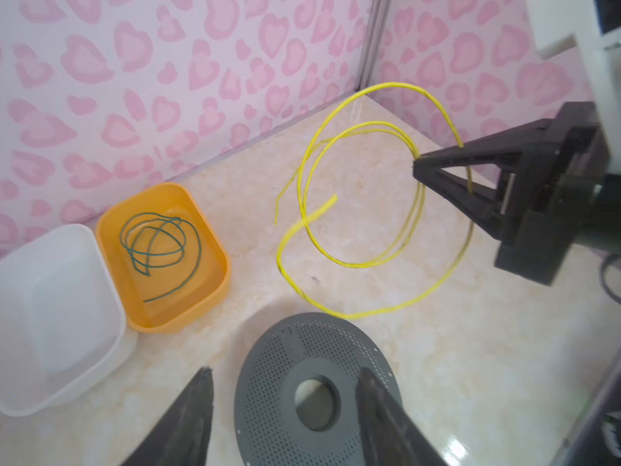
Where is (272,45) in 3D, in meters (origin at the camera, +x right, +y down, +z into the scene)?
(-0.082, -0.368, 0.542)

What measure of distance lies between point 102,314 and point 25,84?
13.15 inches

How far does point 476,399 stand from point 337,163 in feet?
1.522

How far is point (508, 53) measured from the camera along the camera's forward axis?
54.8 cm

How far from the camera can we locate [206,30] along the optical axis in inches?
17.38

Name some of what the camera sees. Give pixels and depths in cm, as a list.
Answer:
- grey perforated spool [283, 363]: 32.9 cm

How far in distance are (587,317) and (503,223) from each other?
0.455 metres

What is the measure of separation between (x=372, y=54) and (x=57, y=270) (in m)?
0.854

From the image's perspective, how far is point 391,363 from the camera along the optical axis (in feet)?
1.338

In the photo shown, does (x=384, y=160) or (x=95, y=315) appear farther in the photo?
(x=384, y=160)

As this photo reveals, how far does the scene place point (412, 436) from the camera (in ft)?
0.215

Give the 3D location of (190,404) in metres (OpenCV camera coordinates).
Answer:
(-0.035, 0.046, 0.072)

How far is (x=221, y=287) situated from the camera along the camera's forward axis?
374mm

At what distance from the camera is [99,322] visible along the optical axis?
387 millimetres

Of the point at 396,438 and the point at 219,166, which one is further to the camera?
the point at 219,166

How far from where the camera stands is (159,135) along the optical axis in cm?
49.6

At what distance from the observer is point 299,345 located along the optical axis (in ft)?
1.123

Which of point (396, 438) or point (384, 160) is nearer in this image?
point (396, 438)
